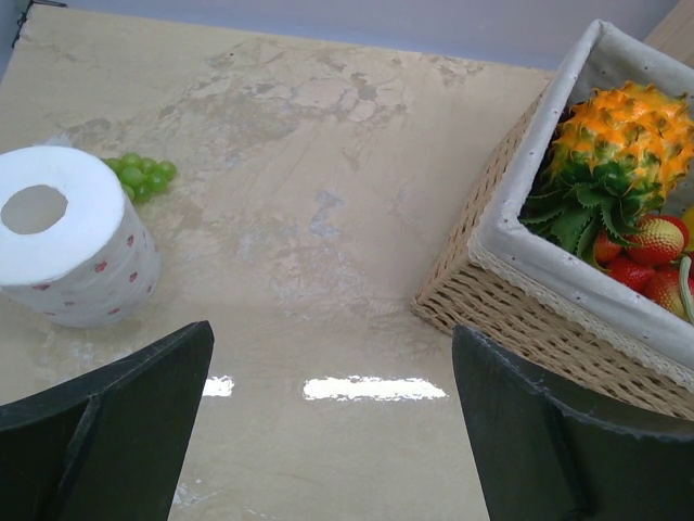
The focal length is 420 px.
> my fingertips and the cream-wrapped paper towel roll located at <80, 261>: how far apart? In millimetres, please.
215
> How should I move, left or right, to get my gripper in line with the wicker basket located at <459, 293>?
right
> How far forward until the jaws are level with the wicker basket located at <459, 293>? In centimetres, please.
13.5
